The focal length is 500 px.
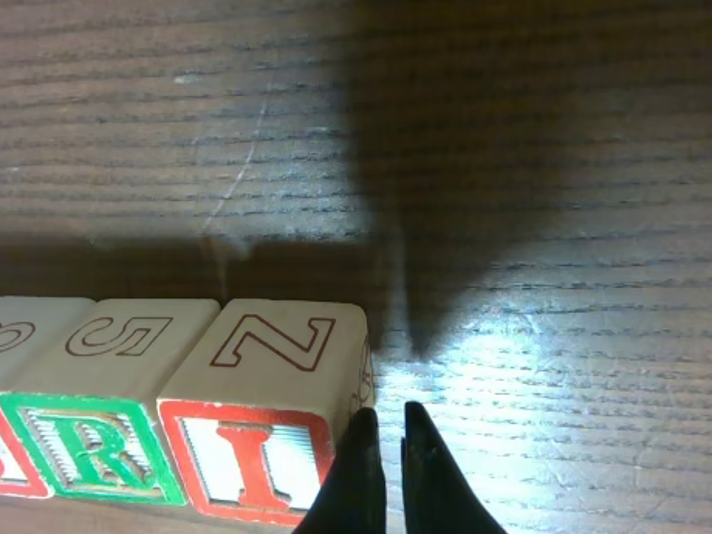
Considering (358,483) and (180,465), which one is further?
(180,465)

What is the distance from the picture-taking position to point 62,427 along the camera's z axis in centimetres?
9.1

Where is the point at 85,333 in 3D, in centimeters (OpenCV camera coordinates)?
(-5.4, 1.3, 10.2)

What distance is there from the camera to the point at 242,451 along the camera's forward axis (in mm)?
84

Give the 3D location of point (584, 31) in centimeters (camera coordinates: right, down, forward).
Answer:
(3.3, -3.4, 7.0)

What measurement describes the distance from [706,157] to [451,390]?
64 millimetres

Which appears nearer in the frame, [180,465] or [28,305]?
[180,465]

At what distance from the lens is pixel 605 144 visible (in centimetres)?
7.7

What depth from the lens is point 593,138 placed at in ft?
0.25

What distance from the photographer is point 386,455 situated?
0.12 meters

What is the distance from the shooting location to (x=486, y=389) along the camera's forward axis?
0.10 meters

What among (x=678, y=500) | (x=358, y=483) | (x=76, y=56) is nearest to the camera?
(x=358, y=483)

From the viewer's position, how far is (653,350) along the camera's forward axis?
0.09 meters

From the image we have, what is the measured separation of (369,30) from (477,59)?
0.67 inches

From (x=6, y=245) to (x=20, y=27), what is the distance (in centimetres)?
4.8

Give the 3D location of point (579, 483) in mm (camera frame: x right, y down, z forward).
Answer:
(52, 50, 113)

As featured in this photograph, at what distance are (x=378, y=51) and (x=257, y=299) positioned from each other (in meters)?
0.05

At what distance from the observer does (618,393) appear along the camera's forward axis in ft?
0.33

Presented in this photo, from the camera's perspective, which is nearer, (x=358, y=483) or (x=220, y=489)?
(x=358, y=483)

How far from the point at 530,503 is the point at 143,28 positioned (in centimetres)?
12.9

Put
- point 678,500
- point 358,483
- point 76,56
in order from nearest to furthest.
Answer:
point 358,483 < point 76,56 < point 678,500

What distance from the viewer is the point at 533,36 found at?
2.84 inches

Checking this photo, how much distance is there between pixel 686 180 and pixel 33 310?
13.0 centimetres
